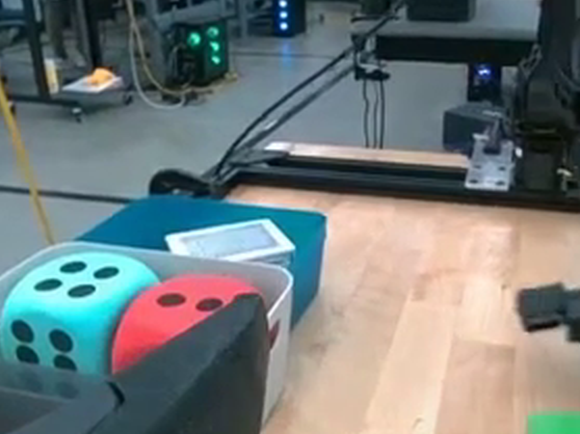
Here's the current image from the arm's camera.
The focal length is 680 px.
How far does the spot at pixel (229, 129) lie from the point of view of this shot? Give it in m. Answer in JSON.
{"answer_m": 4.03}
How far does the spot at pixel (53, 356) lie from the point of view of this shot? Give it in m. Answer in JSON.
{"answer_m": 0.45}
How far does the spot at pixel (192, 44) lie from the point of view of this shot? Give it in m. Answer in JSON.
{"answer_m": 4.86}
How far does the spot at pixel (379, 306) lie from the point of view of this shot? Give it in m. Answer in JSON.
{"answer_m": 0.58}
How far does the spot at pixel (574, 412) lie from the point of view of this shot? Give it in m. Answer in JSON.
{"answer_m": 0.43}
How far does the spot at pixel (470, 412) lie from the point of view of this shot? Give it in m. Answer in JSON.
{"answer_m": 0.44}
